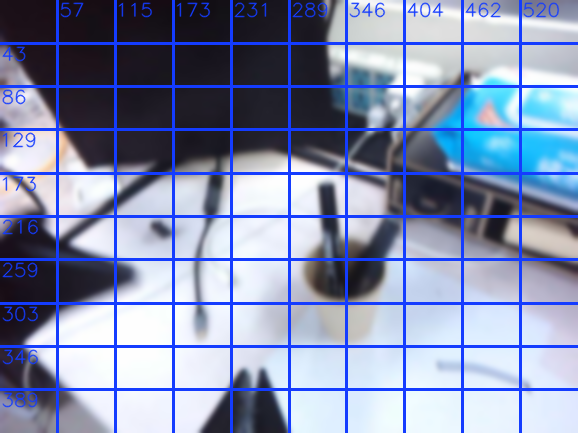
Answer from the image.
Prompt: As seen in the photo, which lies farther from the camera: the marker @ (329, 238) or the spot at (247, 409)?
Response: The marker @ (329, 238)

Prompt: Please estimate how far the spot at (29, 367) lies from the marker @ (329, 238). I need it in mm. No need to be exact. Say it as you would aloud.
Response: Three hundred fifty-nine millimetres

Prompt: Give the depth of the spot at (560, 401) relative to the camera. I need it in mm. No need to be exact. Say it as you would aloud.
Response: Three hundred fifty-three millimetres

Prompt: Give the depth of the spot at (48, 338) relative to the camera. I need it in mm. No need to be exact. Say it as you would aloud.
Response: Four hundred sixty-three millimetres

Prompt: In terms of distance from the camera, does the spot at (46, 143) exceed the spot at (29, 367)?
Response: Yep

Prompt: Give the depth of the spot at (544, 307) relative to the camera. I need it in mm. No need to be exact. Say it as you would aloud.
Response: Four hundred seventeen millimetres

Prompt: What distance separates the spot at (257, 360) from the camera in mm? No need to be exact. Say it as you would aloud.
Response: Four hundred thirteen millimetres

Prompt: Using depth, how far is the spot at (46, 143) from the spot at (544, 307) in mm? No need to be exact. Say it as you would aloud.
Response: Seven hundred forty-five millimetres

